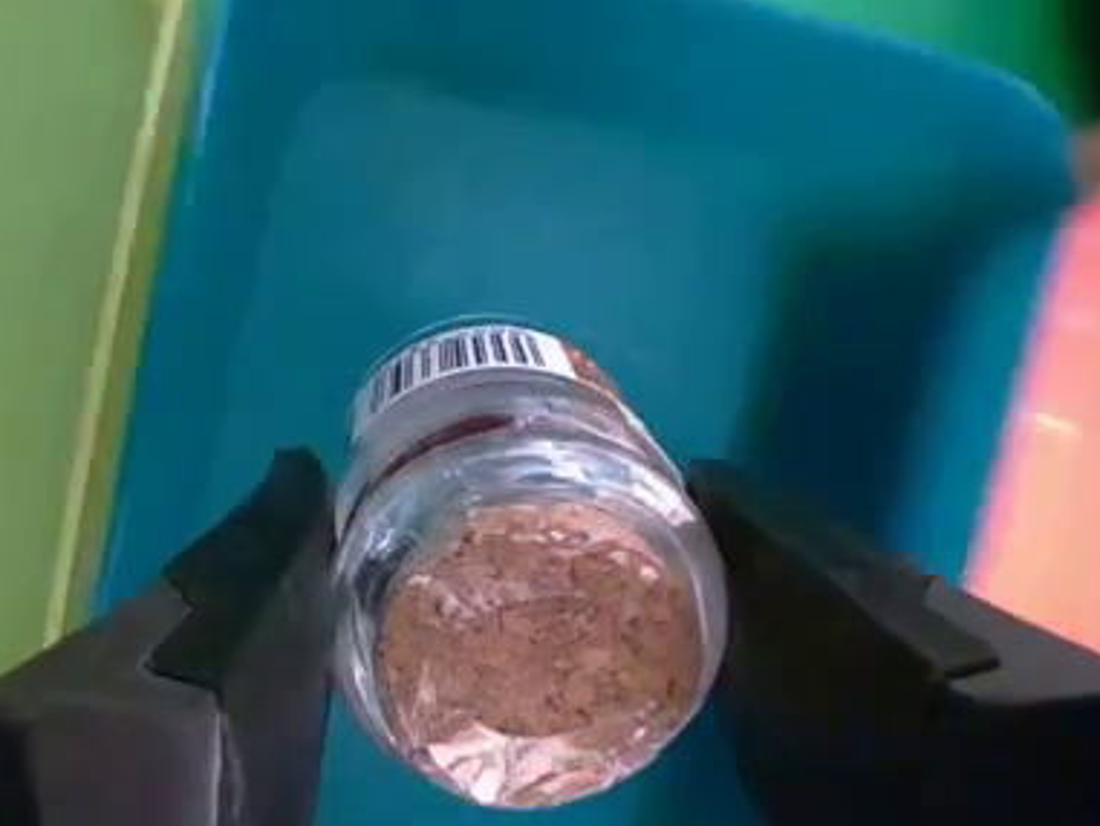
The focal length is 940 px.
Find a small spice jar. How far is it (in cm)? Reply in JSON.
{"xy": [532, 581], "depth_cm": 8.5}
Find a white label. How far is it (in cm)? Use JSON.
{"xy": [474, 348], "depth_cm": 10.9}
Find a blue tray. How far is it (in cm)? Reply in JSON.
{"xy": [524, 131], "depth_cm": 18.1}
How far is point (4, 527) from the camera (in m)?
0.174
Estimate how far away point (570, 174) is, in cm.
18.5
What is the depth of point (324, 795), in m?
0.187
